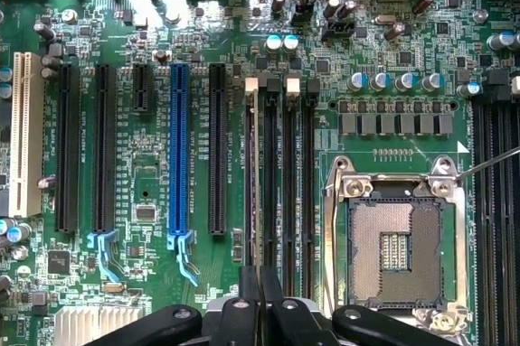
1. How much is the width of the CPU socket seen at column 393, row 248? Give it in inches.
2.0 inches
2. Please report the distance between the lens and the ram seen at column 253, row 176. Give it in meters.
0.192 meters
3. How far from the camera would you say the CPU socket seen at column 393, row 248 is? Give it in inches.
7.5 inches
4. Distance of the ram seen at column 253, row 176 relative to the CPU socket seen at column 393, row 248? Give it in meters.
0.085 meters
